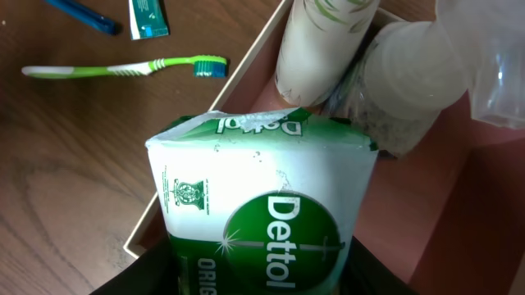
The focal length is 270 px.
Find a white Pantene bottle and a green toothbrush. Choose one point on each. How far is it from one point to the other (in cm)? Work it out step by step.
White Pantene bottle: pixel (329, 23), depth ~ 10.4 cm
Green toothbrush: pixel (208, 64), depth ~ 24.0 cm
Offset across the image ~ 7.8 cm
Depth offset = 24.0 - 10.4 = 13.6 cm
Distance = sqrt(offset across the image**2 + depth offset**2) = sqrt(7.8**2 + 13.6**2) = 15.7 cm
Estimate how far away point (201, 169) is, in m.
0.06
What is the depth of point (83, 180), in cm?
23.1
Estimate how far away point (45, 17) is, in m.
0.26
